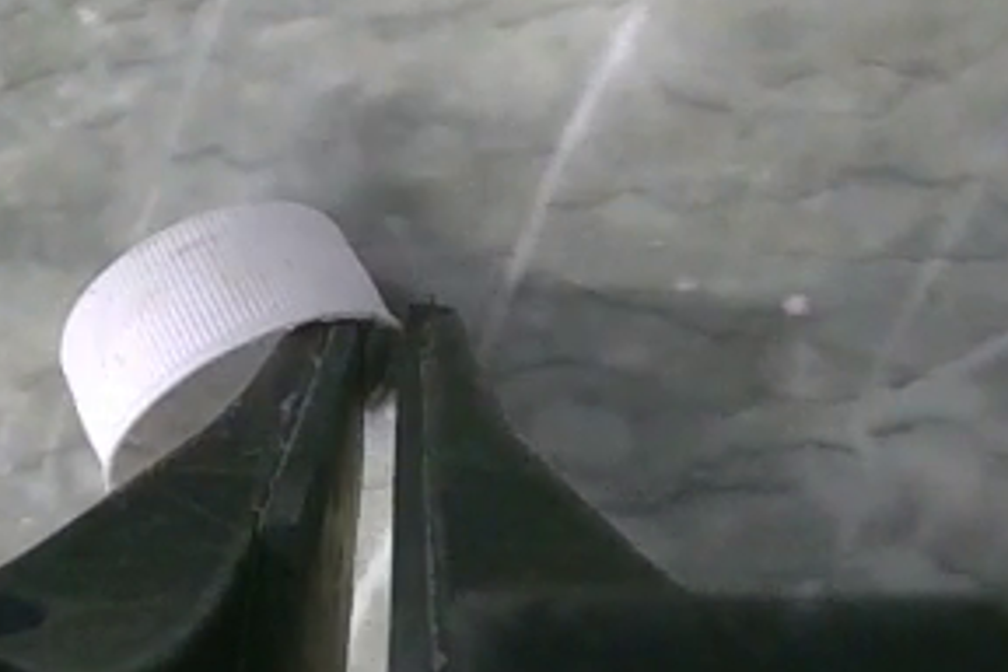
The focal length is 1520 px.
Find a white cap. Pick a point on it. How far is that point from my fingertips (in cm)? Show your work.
Where the fingertips would meet: at (381, 338), depth ≈ 14.9 cm
White cap: at (243, 274), depth ≈ 14.1 cm
Ahead = object depth - fingertip depth = 14.1 - 14.9 = -0.8 cm
Right of the fingertips ≈ -1.2 cm
Down from the fingertips ≈ -0.7 cm
Distance = √(ahead² + right² + down²) = √((-0.8)² + (-1.2)² + (-0.7)²) = 1.6 cm
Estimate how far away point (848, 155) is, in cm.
13.5
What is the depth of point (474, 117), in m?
0.148
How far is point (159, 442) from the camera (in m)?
0.140
